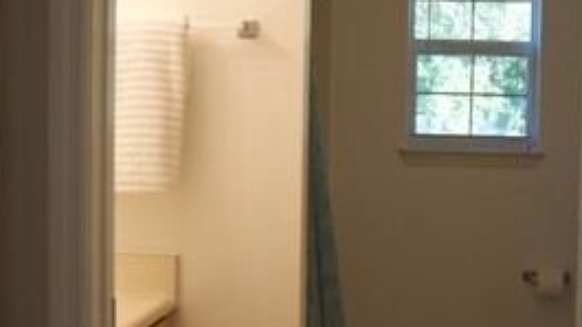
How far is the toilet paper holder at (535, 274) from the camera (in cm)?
343.4
